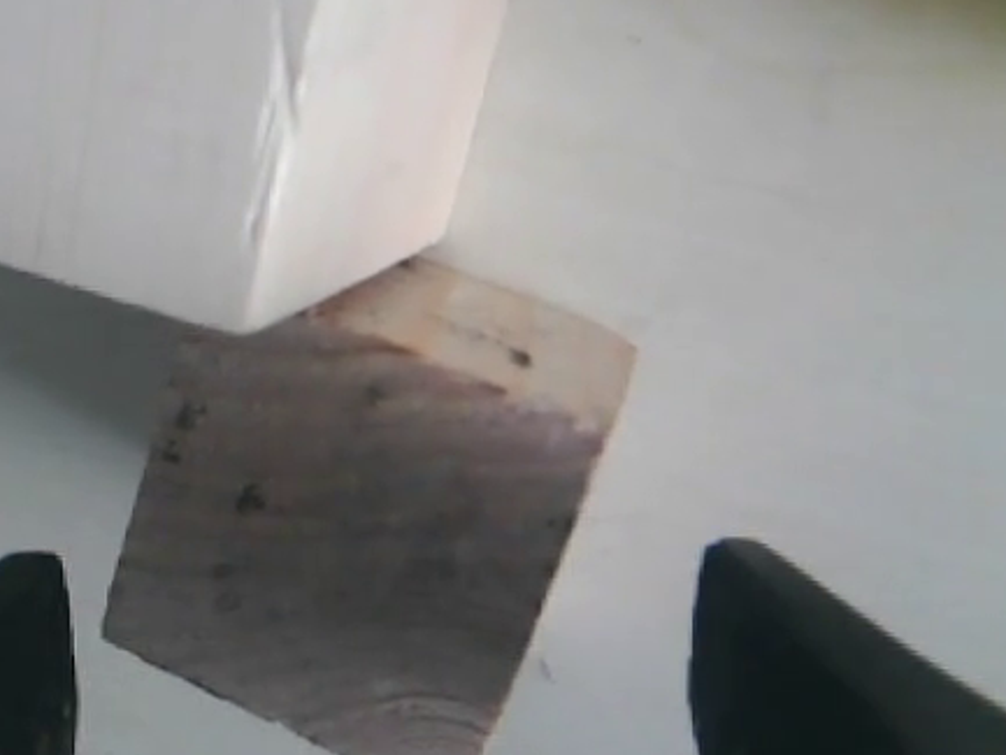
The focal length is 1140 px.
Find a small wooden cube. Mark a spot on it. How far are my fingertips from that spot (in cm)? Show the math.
Where the fingertips would meet: pixel (382, 633), depth: about 12.0 cm
Small wooden cube: pixel (368, 472), depth: about 12.6 cm
Forward = object depth - fingertip depth = 12.6 - 12.0 = 0.6 cm
Right of the fingertips: about -0.1 cm
Down from the fingertips: about -1.6 cm
Straight-line distance = sqrt(forward^2 + right^2 + down^2) = sqrt(0.6^2 + (-0.1)^2 + (-1.6)^2) = 1.7 cm
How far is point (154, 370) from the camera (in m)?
0.19
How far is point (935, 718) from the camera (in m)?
0.08
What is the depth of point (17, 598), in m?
0.10
